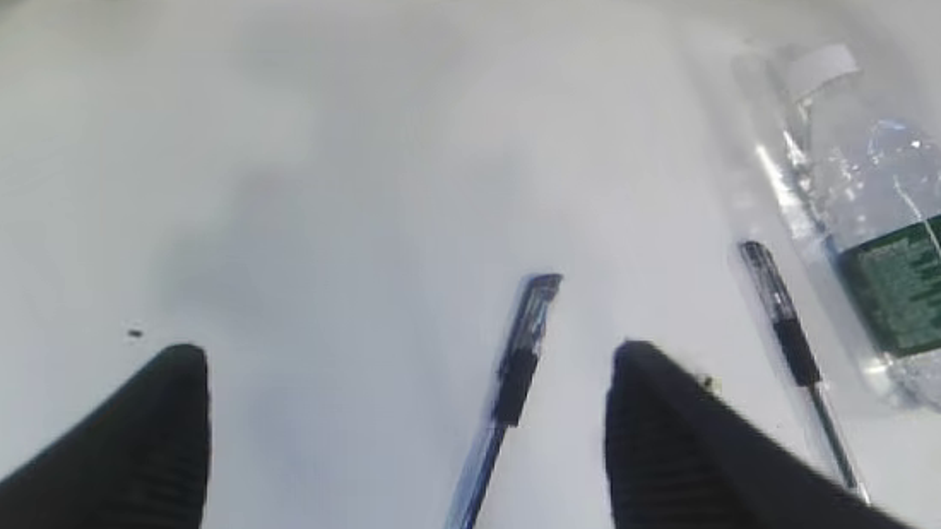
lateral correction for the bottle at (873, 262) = right
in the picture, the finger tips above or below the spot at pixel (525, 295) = below
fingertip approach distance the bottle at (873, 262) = 24.6 cm
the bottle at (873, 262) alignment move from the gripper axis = 21.3 cm right, 10.0 cm down
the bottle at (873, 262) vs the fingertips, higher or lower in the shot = higher
